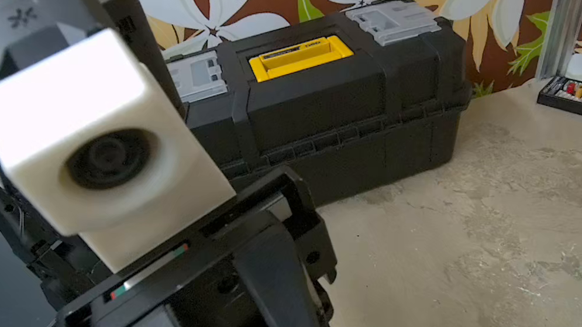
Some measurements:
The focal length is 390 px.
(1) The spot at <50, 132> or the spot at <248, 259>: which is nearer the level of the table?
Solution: spot at <248, 259>
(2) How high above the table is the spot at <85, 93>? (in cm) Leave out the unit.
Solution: 34.7
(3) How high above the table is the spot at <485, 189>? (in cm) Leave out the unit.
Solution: 0.0
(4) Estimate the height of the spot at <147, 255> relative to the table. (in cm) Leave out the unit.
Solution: 27.7
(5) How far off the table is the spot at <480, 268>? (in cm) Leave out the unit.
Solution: 0.0
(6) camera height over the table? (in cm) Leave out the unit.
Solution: 37.7
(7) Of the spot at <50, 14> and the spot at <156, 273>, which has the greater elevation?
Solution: spot at <50, 14>
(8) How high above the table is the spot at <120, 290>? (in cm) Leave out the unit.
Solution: 27.4
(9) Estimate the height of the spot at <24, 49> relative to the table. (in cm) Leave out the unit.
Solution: 35.3
